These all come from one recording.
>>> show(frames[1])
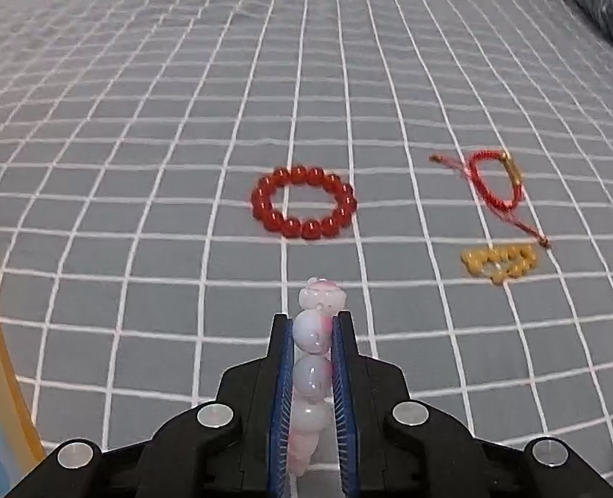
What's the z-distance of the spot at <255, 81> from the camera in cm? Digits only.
43.9
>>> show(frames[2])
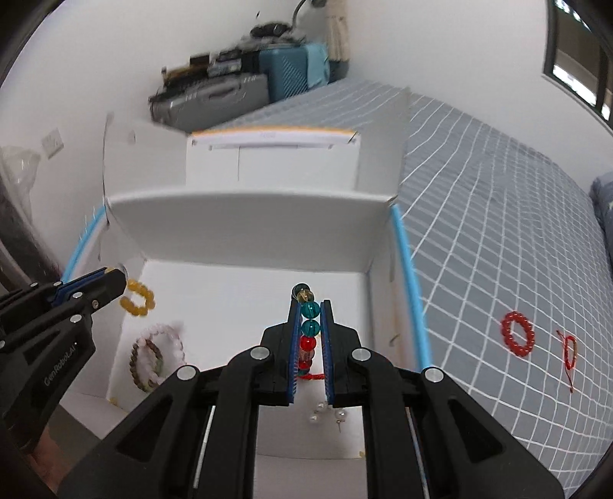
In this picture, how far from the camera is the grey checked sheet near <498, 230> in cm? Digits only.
38.1
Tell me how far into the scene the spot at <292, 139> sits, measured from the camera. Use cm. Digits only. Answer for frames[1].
37.7
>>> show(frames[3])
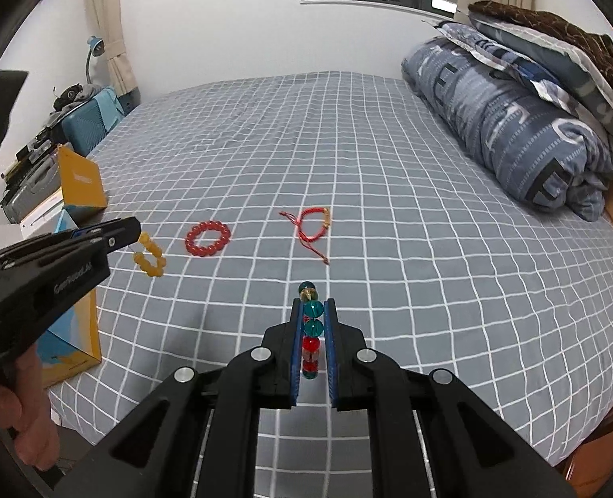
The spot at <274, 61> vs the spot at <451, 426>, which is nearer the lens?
spot at <451, 426>
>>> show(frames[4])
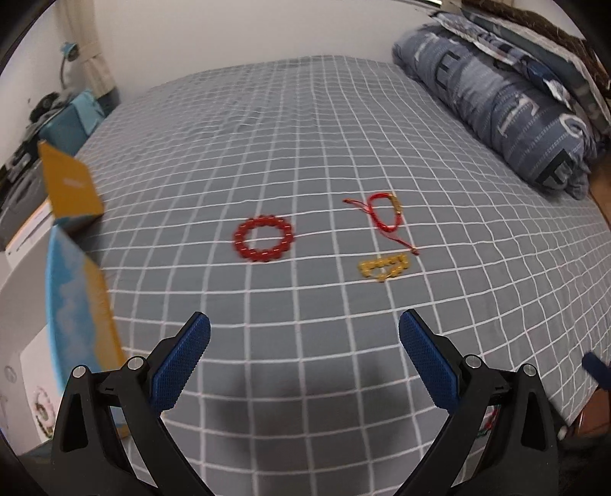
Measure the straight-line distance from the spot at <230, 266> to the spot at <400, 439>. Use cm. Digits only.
25.5
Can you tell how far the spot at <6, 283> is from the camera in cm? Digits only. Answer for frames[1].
26.0
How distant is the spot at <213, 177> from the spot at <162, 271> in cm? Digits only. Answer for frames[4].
19.6
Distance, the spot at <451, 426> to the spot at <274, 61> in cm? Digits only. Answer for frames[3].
125.3
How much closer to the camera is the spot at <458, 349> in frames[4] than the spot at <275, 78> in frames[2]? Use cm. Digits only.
58.6
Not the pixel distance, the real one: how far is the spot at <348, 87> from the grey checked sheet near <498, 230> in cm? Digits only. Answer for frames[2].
91.1
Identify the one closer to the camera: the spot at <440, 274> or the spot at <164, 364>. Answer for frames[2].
spot at <164, 364>
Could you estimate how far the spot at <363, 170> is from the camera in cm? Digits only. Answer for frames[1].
35.5
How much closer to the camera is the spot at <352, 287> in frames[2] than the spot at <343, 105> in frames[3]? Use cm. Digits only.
45.7
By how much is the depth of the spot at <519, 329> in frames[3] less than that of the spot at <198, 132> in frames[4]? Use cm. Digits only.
29.3
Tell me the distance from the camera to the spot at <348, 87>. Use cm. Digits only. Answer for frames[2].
90.1
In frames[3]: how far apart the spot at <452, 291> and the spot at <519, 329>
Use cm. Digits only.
11.6
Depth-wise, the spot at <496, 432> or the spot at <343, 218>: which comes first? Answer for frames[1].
spot at <496, 432>
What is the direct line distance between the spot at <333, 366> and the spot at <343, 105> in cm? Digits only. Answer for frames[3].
85.9
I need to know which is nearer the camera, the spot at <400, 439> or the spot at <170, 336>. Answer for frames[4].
spot at <400, 439>
